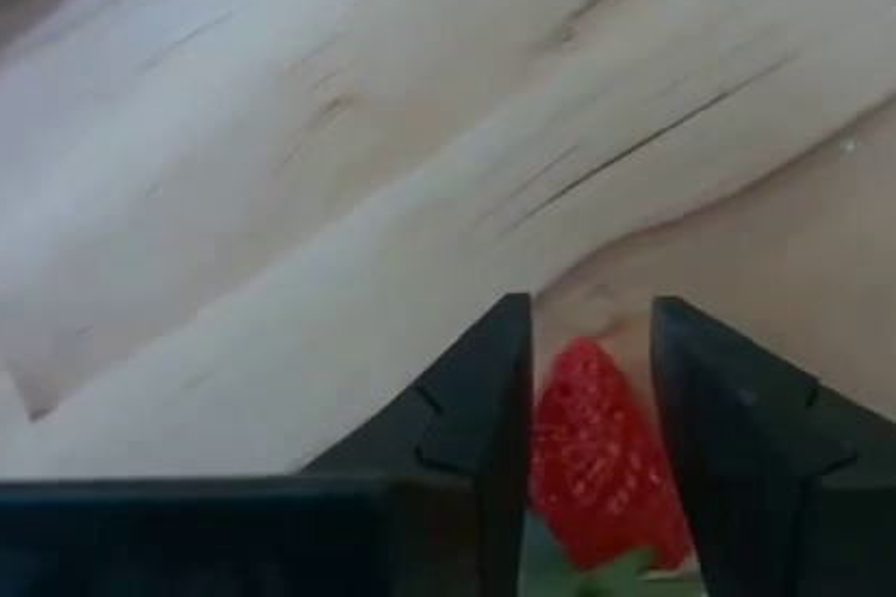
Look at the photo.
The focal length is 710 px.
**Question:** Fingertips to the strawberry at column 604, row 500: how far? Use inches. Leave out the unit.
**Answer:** 1.0

